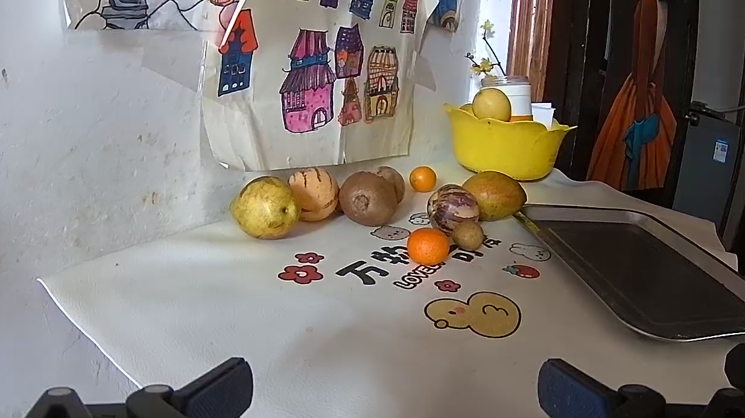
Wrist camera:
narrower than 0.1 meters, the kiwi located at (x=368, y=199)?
Yes
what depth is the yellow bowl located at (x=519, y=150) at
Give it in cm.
Around 63.0 centimeters
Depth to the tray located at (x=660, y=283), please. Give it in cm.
Around 35.7 centimeters
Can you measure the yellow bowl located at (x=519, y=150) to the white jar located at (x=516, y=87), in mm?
Around 101 millimeters
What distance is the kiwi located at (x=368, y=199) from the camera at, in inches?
Around 15.7 inches
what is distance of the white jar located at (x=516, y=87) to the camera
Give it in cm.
Around 63.2 centimeters
